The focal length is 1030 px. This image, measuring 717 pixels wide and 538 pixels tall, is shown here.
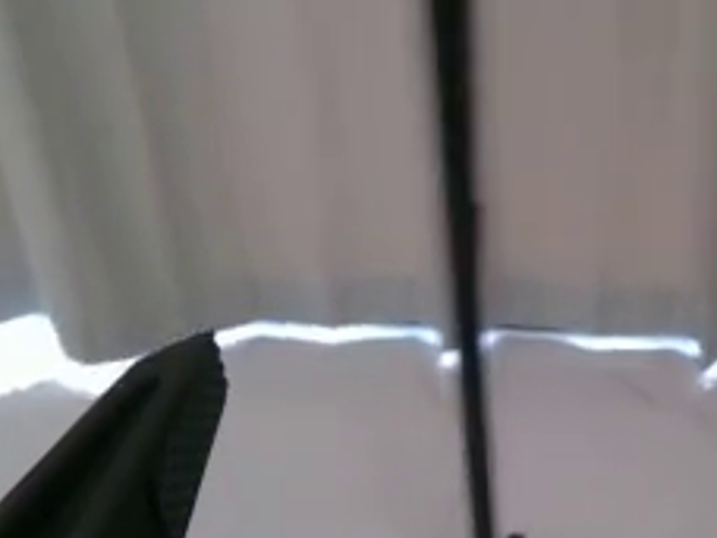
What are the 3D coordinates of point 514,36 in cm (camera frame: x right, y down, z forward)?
(23.7, -34.5, 155.6)

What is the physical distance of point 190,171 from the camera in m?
1.784

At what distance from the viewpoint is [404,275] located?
5.733ft

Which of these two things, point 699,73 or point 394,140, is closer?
point 699,73

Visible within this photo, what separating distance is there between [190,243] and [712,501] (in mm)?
997

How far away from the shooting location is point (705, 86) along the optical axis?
4.807 ft

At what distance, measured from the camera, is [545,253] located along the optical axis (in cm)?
167.9

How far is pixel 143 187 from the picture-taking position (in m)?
1.767

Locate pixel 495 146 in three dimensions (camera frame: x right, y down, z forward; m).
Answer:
(0.221, -0.192, 1.639)

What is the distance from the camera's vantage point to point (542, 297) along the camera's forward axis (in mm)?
1700

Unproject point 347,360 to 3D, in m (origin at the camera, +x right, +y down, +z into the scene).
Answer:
(-0.013, 0.149, 1.682)

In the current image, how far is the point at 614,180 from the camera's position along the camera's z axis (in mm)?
1596

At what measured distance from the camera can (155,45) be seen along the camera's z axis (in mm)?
1701

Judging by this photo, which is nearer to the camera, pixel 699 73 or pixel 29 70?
pixel 699 73

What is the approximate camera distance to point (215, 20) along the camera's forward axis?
5.457ft

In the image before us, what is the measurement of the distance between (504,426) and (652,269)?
39.5cm

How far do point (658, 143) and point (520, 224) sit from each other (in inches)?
10.33

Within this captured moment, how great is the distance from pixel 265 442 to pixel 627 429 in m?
0.514

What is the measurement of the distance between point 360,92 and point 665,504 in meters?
0.793

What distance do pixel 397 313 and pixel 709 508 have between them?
27.48 inches
